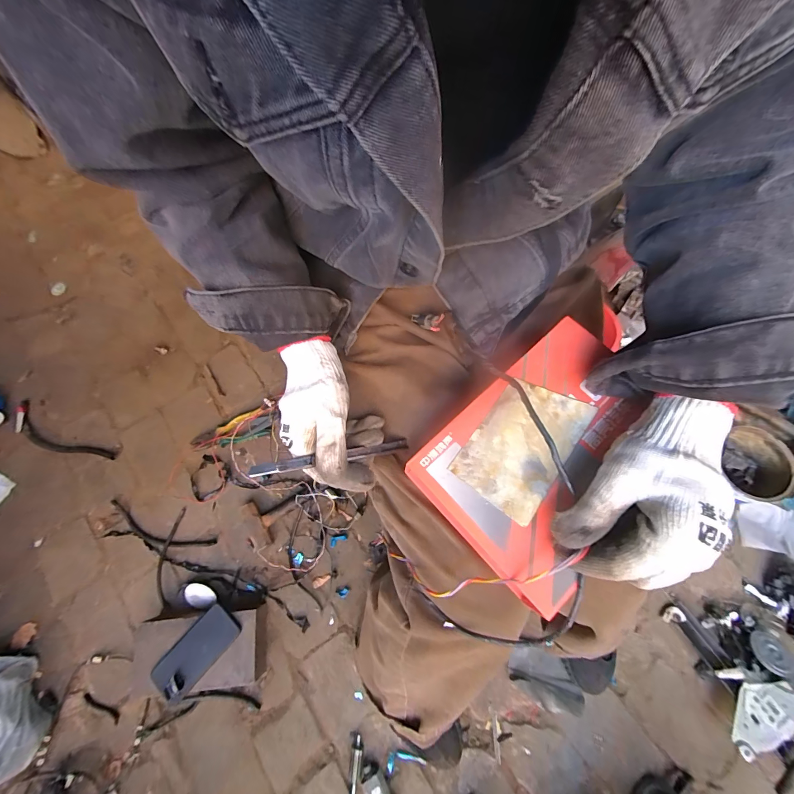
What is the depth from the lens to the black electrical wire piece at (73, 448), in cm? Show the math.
Opposite edges: (17, 406), (115, 460)
Real size parallel to the image plane ≈ 26.6 cm
Size in the image = √((115 - 17)² + (460 - 406)²) = 112 px
Focal length ≈ 350 px
Depth = focal length × real size / size in the image = 350 × 26.6 / 112 = 83.1 cm
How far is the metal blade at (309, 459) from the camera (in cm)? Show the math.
Opposite edges: (247, 473), (407, 444)
Real size parallel to the image plane ≈ 15.3 cm
Size in the image = √((407 - 247)² + (473 - 444)²) = 163 px
Depth = focal length × real size / size in the image = 350 × 15.3 / 163 = 32.9 cm
